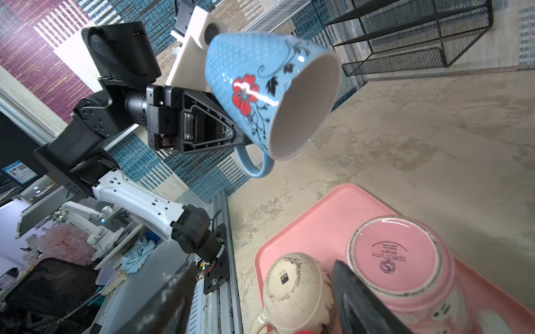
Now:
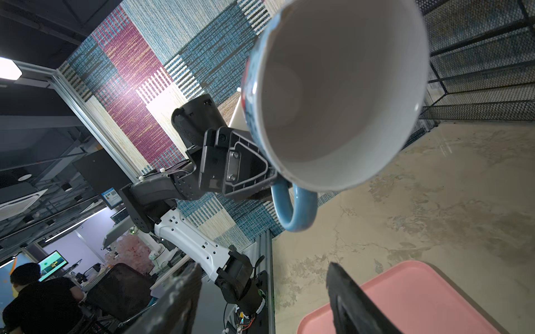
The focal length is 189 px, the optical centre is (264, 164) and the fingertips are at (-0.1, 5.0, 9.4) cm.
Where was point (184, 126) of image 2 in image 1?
[103, 52]
